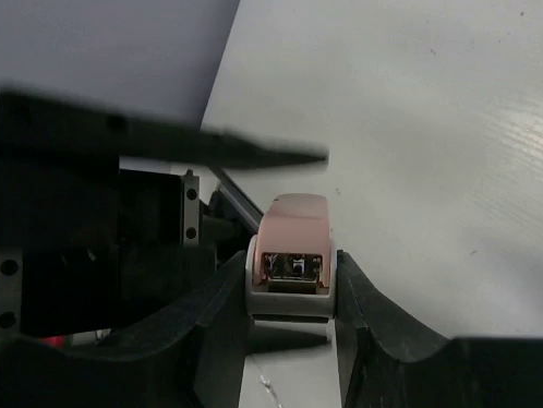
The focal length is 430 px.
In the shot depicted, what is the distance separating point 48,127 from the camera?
0.543ft

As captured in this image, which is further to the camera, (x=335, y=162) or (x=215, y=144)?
(x=335, y=162)

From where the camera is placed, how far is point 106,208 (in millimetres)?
190

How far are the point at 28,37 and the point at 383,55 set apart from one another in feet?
1.709

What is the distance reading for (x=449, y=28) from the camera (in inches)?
13.59

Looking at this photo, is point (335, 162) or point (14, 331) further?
point (335, 162)

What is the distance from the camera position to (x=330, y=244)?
0.133 m

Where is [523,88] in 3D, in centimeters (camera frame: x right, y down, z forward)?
(17.8, -8.2, 28.6)

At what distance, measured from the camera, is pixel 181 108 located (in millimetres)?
777

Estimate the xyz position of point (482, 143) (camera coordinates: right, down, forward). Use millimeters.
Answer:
(158, -45, 308)

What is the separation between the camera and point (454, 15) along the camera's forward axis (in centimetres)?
34.4

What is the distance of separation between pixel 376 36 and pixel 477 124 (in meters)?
0.157

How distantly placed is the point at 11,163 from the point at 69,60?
0.584 m

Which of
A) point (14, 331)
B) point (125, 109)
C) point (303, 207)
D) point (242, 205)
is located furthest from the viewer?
point (125, 109)

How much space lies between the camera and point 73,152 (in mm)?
174

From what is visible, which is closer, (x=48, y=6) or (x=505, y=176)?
(x=505, y=176)

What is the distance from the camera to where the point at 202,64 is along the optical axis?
29.98 inches

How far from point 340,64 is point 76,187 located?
0.348 metres

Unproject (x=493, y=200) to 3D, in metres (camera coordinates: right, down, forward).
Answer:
(0.160, -0.003, 0.295)

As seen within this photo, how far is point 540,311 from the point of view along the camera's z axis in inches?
10.21

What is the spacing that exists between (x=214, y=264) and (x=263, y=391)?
0.495ft

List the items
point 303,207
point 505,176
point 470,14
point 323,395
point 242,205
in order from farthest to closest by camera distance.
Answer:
point 242,205
point 470,14
point 505,176
point 303,207
point 323,395

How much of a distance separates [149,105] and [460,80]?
55.6 cm
